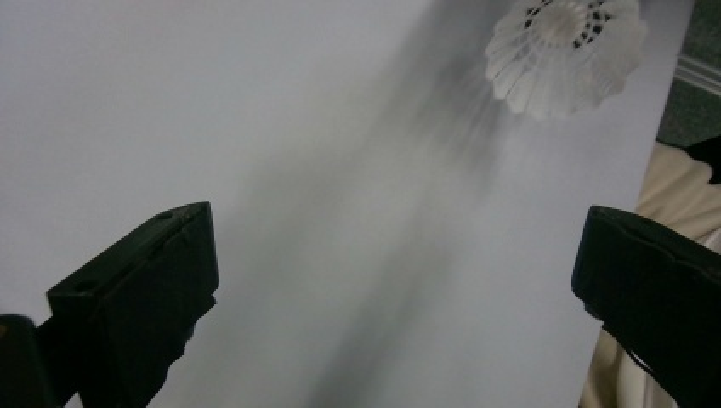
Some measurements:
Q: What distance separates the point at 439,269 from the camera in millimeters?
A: 213
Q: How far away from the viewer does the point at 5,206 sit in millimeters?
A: 217
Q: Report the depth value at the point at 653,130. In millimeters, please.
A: 253
